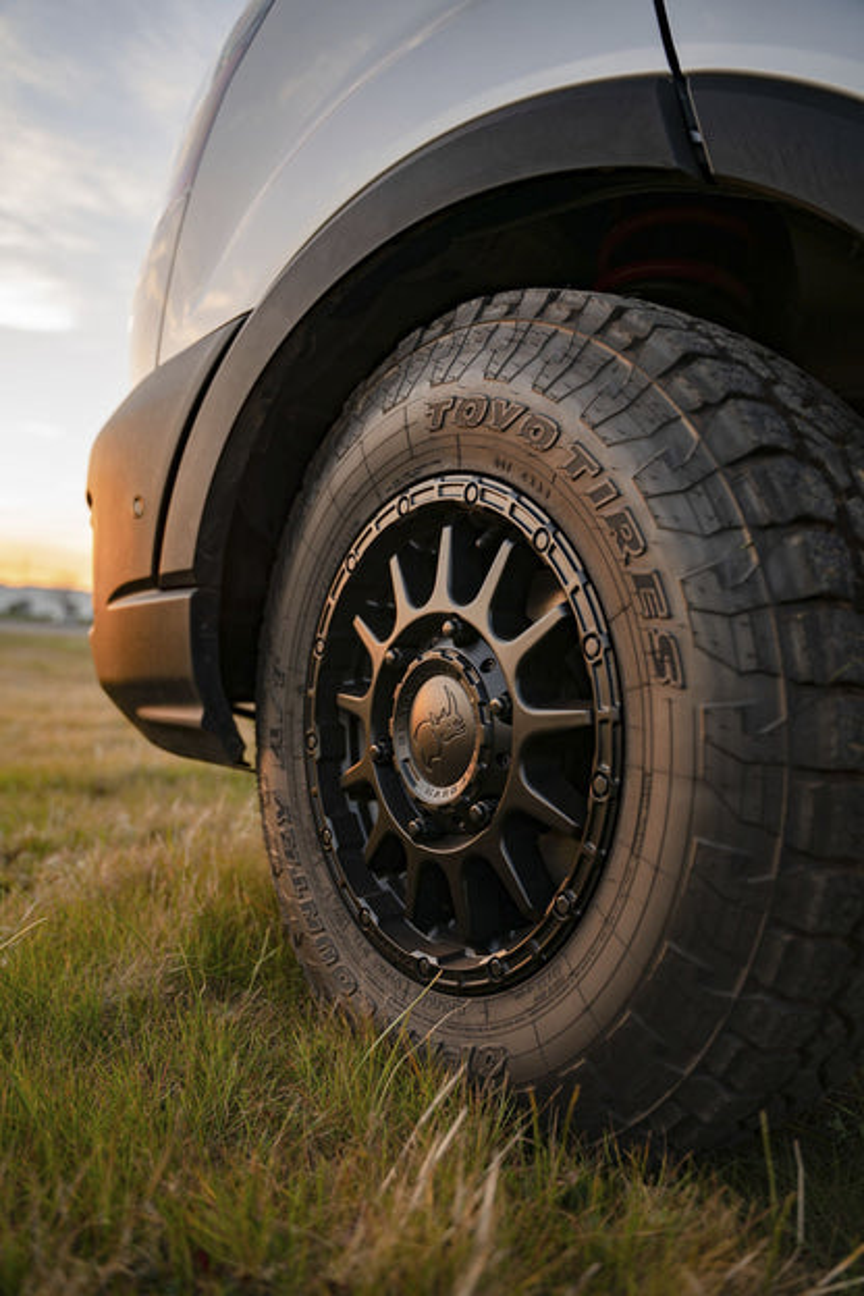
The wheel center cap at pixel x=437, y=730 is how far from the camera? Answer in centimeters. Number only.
99

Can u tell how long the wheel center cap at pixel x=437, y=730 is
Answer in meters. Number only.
0.13

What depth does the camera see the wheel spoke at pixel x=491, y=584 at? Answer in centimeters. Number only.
97

